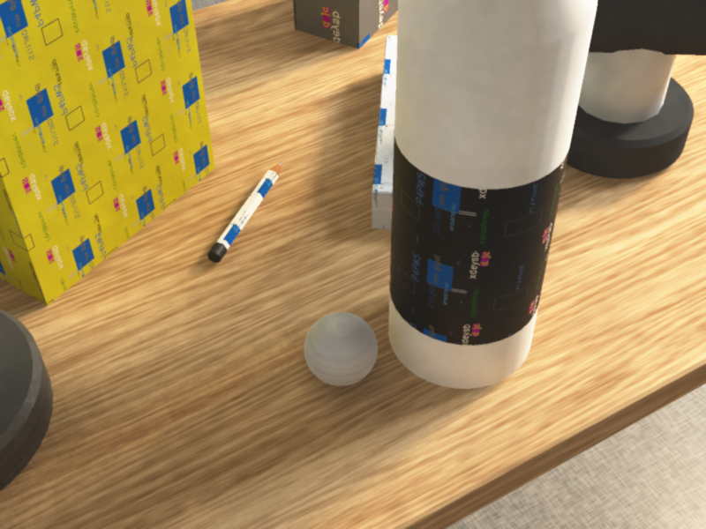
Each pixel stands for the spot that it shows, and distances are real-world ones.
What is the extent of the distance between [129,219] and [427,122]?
0.277 m

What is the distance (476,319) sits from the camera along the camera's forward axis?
517 mm

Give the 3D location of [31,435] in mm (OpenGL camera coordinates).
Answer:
(-175, -93, -519)

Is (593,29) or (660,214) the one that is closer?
(593,29)

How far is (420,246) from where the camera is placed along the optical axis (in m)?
0.494

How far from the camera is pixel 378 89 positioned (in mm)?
772

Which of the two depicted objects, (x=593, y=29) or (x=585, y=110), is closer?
(x=593, y=29)

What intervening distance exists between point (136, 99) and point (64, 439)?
0.213m

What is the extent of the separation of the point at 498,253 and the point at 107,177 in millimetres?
265

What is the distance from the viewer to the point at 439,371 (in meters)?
0.554

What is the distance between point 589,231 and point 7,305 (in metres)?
0.388

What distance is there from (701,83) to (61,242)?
1.687 feet

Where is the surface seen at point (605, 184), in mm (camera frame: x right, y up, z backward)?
(182, 57, -688)

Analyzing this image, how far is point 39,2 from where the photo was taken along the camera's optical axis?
19.83 inches

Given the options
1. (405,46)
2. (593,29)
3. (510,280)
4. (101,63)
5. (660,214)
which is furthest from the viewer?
(660,214)

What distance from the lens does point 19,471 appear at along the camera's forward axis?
0.518 metres

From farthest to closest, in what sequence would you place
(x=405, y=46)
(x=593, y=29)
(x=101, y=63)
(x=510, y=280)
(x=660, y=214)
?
(x=660, y=214)
(x=593, y=29)
(x=101, y=63)
(x=510, y=280)
(x=405, y=46)

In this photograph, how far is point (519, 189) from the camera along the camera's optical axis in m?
0.453

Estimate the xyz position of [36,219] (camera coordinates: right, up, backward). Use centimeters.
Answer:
(-18.8, 2.7, -56.8)

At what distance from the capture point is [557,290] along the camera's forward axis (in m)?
0.616

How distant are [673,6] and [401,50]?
0.844 ft

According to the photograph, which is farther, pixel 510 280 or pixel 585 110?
pixel 585 110

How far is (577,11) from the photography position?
40.2cm
